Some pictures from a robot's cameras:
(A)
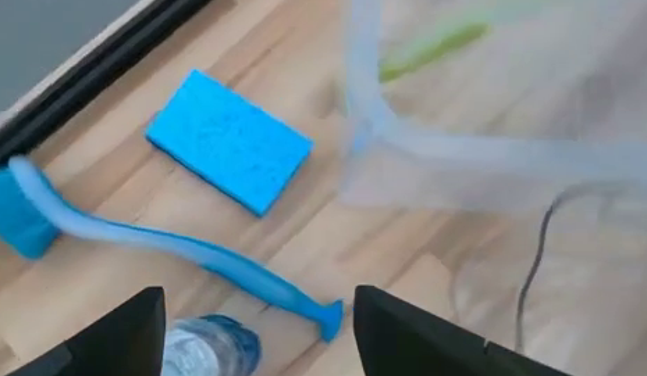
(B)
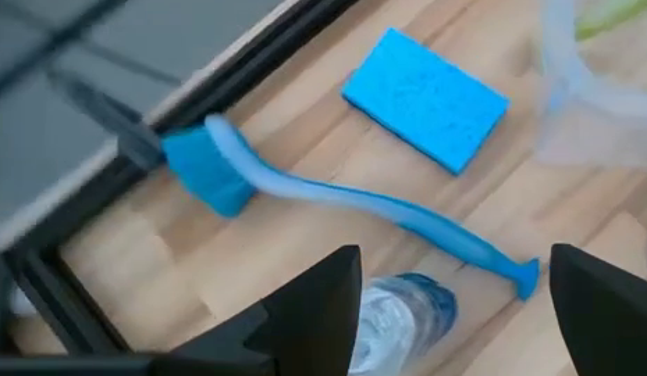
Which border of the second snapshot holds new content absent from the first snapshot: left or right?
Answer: Left
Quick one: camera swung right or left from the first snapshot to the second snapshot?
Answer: Left
